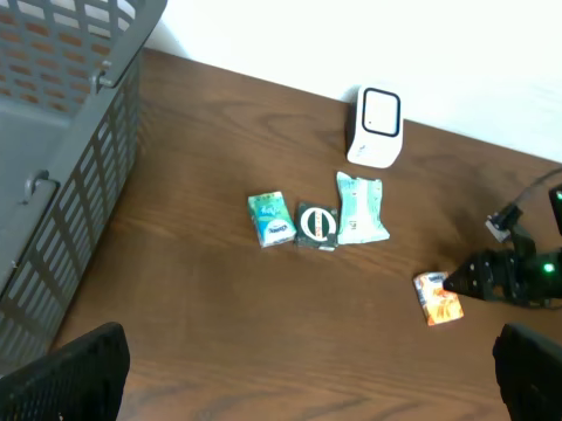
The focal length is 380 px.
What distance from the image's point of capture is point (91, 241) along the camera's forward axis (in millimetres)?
432

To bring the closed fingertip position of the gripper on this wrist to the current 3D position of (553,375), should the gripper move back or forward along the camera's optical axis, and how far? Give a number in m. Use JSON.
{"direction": "back", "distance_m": 0.028}

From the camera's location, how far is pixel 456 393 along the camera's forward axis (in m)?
0.52

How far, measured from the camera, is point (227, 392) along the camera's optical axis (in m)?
0.46

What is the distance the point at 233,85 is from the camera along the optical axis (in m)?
0.70

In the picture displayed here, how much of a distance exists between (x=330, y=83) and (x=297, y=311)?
1.415 ft

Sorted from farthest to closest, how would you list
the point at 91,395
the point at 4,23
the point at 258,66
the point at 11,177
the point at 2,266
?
1. the point at 258,66
2. the point at 11,177
3. the point at 4,23
4. the point at 2,266
5. the point at 91,395

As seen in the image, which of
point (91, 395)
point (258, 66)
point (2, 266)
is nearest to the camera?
point (91, 395)

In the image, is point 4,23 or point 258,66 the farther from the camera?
point 258,66

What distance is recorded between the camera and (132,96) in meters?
0.41

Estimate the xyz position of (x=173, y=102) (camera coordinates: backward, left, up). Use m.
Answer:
(-0.647, 0.177, 0.181)

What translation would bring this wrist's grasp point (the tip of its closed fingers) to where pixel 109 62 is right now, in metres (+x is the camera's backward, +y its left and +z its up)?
(-0.195, 0.133, 0.144)

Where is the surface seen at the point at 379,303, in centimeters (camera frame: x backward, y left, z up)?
(-56.3, -15.0, -14.0)

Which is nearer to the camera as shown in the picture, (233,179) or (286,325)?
(286,325)

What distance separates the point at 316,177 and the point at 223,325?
287 millimetres

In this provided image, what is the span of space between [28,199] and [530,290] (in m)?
0.53

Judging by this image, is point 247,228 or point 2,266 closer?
point 2,266

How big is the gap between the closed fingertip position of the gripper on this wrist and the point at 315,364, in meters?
0.44

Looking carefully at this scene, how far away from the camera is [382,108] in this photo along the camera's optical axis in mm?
651

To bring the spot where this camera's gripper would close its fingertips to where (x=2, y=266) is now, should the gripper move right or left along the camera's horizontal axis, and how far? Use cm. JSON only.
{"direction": "left", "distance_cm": 15.7}

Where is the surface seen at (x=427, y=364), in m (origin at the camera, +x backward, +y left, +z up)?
(-0.533, -0.213, -0.223)

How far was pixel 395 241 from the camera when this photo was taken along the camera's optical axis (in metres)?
0.62

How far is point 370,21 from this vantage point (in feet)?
1.98

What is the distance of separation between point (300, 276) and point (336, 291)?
58 millimetres

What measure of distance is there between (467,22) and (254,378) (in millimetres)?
617

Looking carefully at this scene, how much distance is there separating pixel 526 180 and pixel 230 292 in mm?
669

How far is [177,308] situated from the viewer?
495 millimetres
